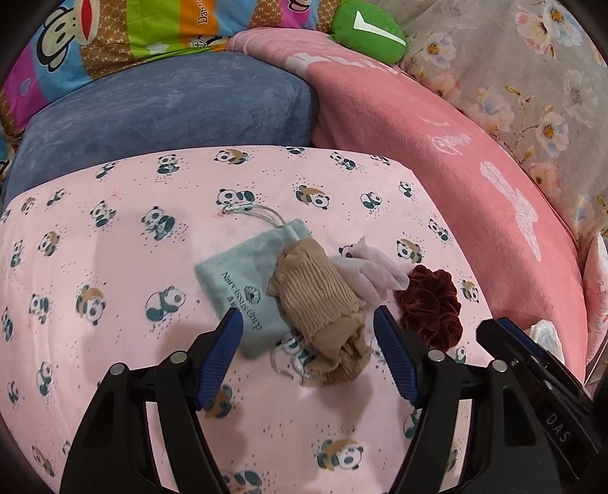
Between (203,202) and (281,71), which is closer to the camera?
(203,202)

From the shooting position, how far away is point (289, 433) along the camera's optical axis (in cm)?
11.7

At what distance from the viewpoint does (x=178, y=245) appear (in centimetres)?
16.1

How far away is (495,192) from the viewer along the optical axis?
1.020 feet

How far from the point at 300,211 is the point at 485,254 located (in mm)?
335

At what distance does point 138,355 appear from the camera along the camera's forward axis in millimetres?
113

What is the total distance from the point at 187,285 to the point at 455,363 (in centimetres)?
16.3

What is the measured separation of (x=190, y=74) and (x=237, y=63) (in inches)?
5.44

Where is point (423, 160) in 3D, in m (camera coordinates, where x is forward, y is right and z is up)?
(0.346, 0.195, 0.151)

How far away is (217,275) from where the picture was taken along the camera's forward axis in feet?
0.496

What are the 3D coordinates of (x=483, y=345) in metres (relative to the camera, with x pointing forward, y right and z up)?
(0.111, 0.112, -0.062)

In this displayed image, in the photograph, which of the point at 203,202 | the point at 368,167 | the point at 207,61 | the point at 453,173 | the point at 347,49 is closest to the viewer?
the point at 203,202

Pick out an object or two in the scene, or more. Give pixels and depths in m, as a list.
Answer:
- beige stocking [319, 300]: 0.134 m
- pink panda-print sheet [114, 266]: 0.136 m
- pale blue drawstring pouch [232, 281]: 0.155 m

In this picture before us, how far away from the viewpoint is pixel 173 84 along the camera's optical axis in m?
0.329

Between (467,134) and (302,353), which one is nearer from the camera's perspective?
(302,353)

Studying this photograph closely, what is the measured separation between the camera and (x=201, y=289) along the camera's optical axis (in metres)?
0.150

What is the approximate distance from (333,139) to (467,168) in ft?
0.983

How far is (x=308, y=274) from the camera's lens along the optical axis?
14.1cm
